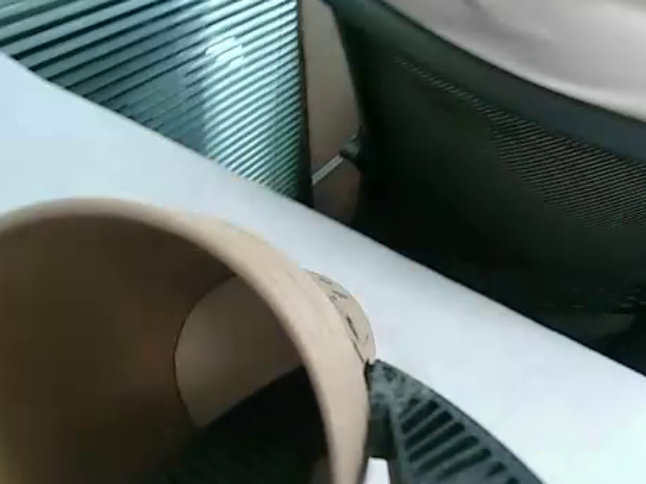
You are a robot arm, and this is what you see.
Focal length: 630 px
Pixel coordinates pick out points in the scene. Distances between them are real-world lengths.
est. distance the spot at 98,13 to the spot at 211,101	24cm
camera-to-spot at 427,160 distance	67cm
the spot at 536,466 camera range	41cm
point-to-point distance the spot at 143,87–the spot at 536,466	76cm
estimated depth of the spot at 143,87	94cm
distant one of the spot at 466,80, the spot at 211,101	the spot at 211,101
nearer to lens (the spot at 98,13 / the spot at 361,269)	the spot at 361,269
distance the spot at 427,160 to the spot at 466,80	14cm
